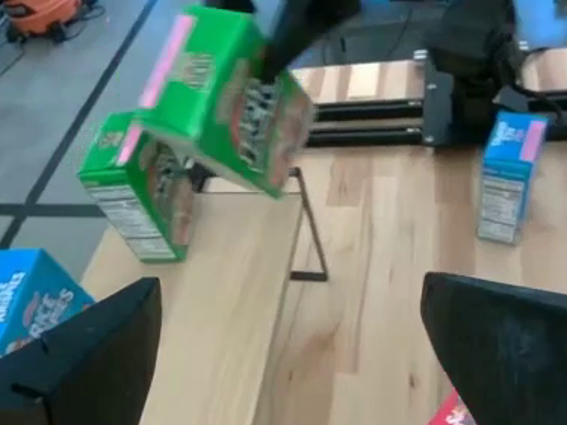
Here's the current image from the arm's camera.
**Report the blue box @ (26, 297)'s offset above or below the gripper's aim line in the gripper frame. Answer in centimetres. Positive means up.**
-10.0

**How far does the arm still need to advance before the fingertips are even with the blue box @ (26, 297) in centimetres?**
17.6

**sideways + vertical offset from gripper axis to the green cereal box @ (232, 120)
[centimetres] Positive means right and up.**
[-1.8, 1.2]

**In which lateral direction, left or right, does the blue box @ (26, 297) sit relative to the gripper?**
left

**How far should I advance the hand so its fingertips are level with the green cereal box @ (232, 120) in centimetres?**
17.1

